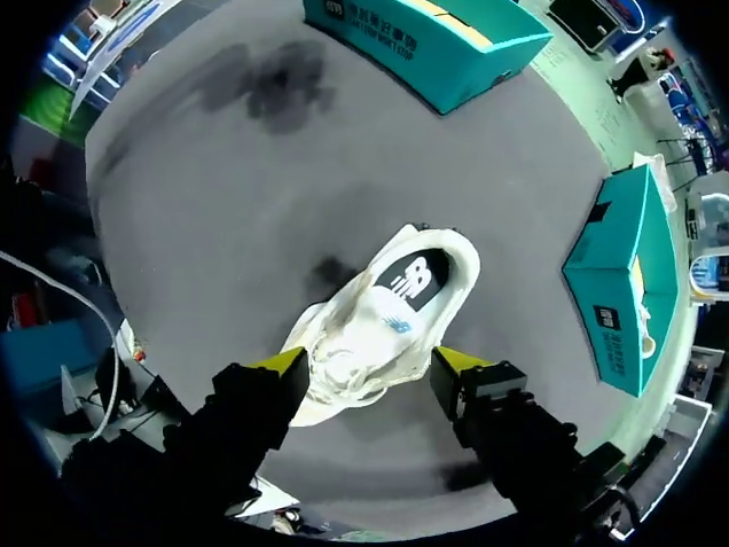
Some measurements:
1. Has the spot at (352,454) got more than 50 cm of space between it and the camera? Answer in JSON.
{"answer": false}
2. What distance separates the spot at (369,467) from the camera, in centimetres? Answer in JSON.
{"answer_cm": 29.7}
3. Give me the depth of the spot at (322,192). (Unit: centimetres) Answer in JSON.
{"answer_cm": 28.6}
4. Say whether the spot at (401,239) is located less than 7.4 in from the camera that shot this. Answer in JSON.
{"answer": false}
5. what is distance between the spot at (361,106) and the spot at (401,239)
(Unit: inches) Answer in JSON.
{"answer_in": 8.0}
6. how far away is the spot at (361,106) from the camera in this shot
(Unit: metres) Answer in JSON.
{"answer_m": 0.286}
